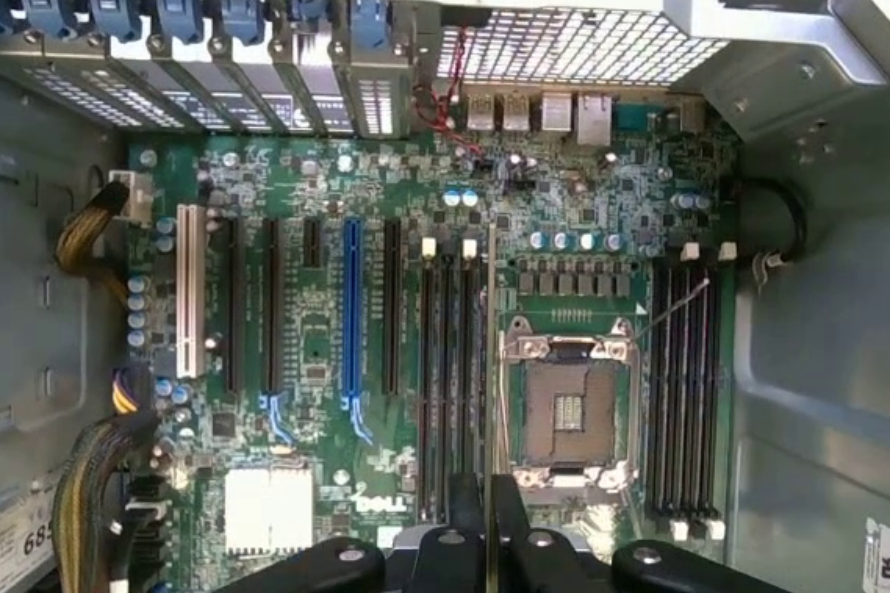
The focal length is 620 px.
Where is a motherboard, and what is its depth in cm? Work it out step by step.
Location: (368, 319)
Edges: (146, 369), (732, 330)
Span in pixels = √((732 − 146)² + (369 − 330)²) = 587 px
True span ≈ 31.0 cm
Distance from the camera = focal length × true span / span in pixels = 620 × 31.0 / 587 = 32.7 cm
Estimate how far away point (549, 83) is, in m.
0.285
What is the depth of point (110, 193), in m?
0.258
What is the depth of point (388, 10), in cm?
19.6
